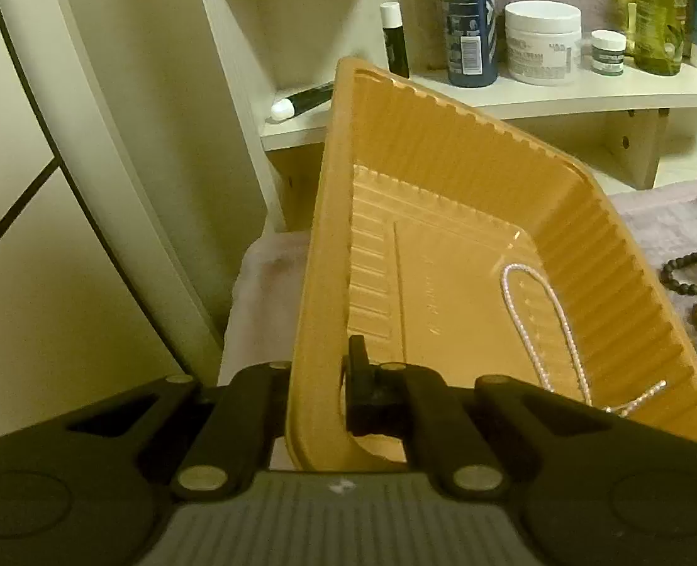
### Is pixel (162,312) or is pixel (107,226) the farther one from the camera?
Pixel (162,312).

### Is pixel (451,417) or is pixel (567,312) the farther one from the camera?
Pixel (567,312).

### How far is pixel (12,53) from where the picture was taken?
29.5 cm.

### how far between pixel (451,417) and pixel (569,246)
26.5 cm.

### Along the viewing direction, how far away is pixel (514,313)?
26.8 cm.

